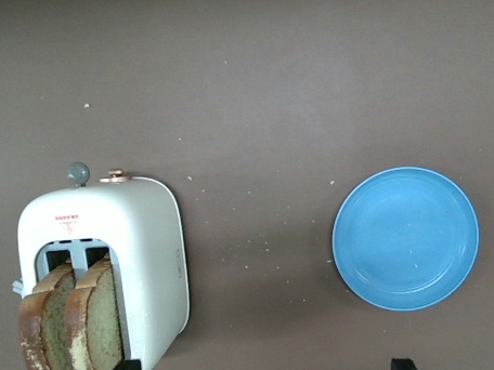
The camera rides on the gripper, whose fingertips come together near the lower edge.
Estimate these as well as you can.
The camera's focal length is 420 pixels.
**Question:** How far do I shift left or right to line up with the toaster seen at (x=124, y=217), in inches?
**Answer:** Probably 6.5 in to the left.

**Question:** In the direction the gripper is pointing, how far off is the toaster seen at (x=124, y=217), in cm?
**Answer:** The toaster seen at (x=124, y=217) is 26.6 cm ahead.

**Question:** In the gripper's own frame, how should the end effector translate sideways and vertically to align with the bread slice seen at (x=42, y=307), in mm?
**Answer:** It's 220 mm to the left and 47 mm down in the gripper's frame.

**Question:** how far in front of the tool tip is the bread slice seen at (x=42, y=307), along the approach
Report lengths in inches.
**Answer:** The bread slice seen at (x=42, y=307): 8.4 in.

